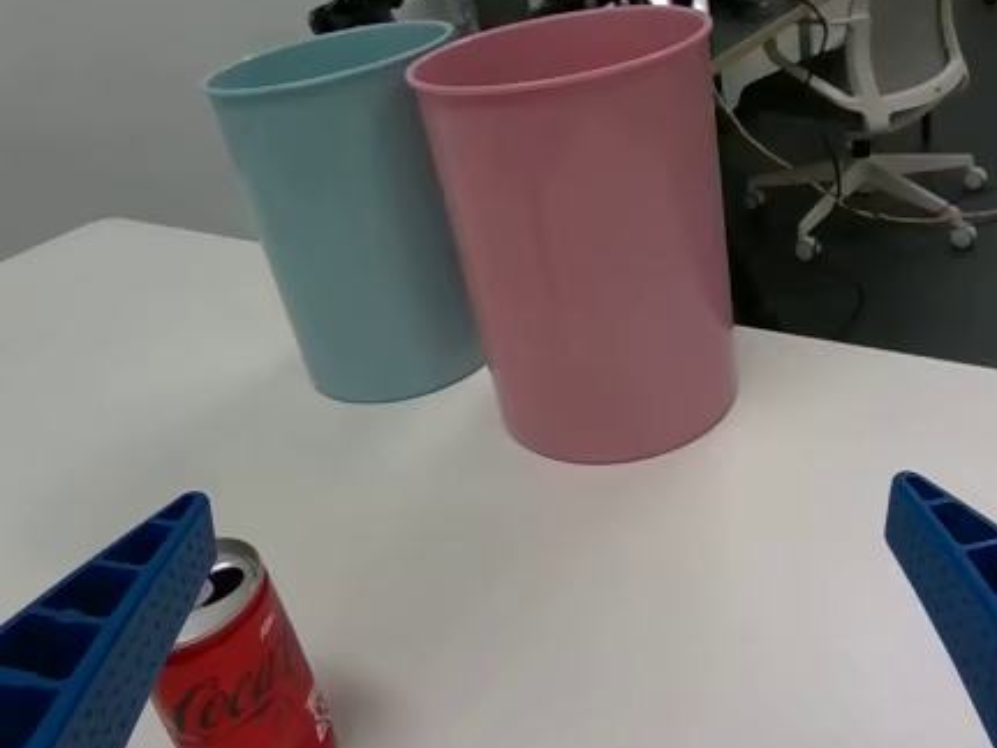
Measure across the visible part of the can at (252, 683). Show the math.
Actual span ≈ 5.3 cm
Endpoints: (165, 724), (306, 659)
Span in the image = √((306 − 165)² + (724 − 659)²) = 155 px
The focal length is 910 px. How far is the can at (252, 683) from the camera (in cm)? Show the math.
Depth = focal length × actual span / span in the image = 910 × 5.3 / 155 = 31.1 cm
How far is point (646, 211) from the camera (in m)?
0.447
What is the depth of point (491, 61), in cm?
55.1
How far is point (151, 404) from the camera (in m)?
0.664
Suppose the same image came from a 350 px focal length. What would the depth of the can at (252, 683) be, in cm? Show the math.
Depth = focal length × actual span / span in the image = 350 × 5.3 / 155 = 12.0 cm
